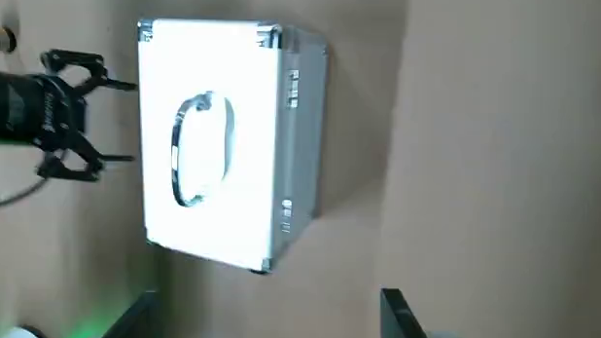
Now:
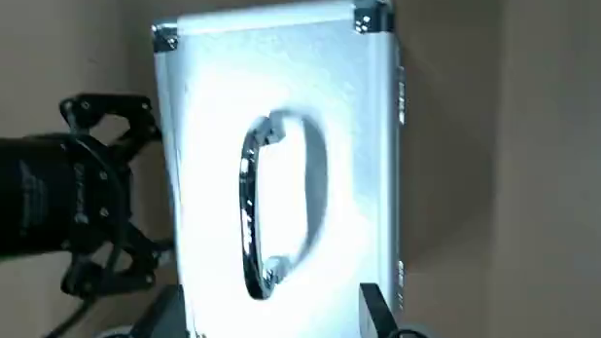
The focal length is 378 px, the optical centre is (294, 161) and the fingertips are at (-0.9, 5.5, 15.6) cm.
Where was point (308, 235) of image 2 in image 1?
[224, 173]
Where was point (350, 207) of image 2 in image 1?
[250, 159]
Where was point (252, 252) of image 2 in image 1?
[175, 175]
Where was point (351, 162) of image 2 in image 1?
[252, 130]
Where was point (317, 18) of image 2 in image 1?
[236, 33]
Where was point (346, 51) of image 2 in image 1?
[251, 57]
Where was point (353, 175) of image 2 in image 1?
[253, 139]
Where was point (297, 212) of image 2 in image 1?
[216, 158]
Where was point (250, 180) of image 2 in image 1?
[178, 131]
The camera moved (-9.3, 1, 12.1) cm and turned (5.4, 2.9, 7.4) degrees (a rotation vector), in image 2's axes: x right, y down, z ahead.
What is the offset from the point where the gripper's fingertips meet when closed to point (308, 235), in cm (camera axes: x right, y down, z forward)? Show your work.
In image 1: (224, 173)
Lens distortion: small
Without the rotation = (224, 173) rotated by (-5.4, -2.9, -7.4) degrees = (208, 219)
Parallax in x = 208 - 308 = -100 px
Pixels from centre = 208 - 294 = -86 px
Depth = (focal length × move right - pixels from centre × move ahead) / parallax = (378 × (-9.3) - (-86) × 12.1) / (-100) = (-3515.4 - (-1040.6)) / (-100) = -2474.8 / (-100) = 24.7 cm
Right of the camera = (x - centre x) × depth / focal length = (308 - 294) × 24.7 / 378 = 0.9 cm
Down from the camera = (y - centre y) × depth / focal length = (235 - 161) × 24.7 / 378 = 4.8 cm
From the fingertips = (right, down, depth) - fingertips = (0.9, 4.8, 24.7) - (-0.9, 5.5, 15.6) = (1.8, -0.7, 9.1) cm
Is that point where the fingertips would close? no
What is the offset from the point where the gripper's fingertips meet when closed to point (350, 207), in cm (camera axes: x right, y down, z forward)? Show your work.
In image 1: (250, 159)
Lens distortion: small
Without the rotation = (250, 159) rotated by (-5.4, -2.9, -7.4) degrees = (233, 202)
Parallax in x = 233 - 350 = -117 px
Pixels from centre = 233 - 294 = -61 px
Depth = (focal length × move right - pixels from centre × move ahead) / parallax = (378 × (-9.3) - (-61) × 12.1) / (-117) = (-3515.4 - (-738.1)) / (-117) = -2777.3 / (-117) = 23.7 cm
Right of the camera = (x - centre x) × depth / focal length = (350 - 294) × 23.7 / 378 = 3.5 cm
Down from the camera = (y - centre y) × depth / focal length = (207 - 161) × 23.7 / 378 = 2.9 cm
From the fingertips = (right, down, depth) - fingertips = (3.5, 2.9, 23.7) - (-0.9, 5.5, 15.6) = (4.4, -2.6, 8.1) cm
Is that point where the fingertips would close? no
